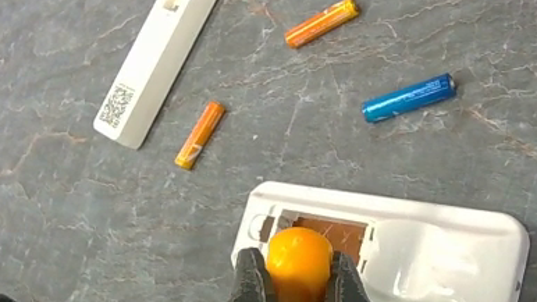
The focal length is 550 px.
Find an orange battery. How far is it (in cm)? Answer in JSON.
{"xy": [347, 10], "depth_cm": 27.9}
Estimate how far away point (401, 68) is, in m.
0.259
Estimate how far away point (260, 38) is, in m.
0.324
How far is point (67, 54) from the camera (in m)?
0.460
